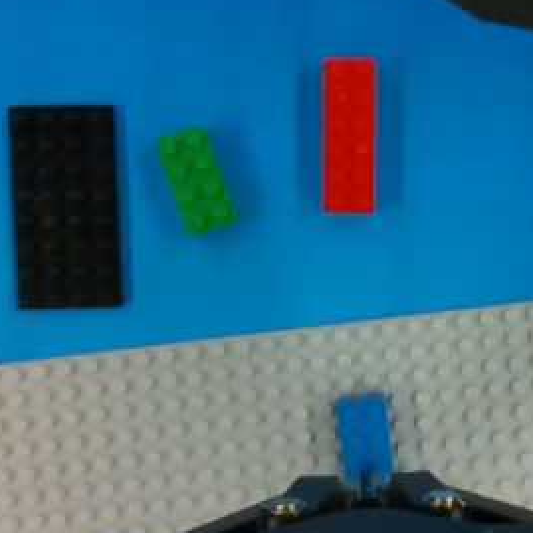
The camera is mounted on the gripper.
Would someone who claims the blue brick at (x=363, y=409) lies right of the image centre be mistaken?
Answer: no
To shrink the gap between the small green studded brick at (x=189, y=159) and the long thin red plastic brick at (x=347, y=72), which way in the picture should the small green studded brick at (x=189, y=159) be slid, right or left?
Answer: right
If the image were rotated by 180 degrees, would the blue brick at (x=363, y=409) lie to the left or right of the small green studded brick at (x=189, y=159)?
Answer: left
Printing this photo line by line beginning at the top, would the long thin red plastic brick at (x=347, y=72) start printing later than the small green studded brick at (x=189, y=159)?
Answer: no
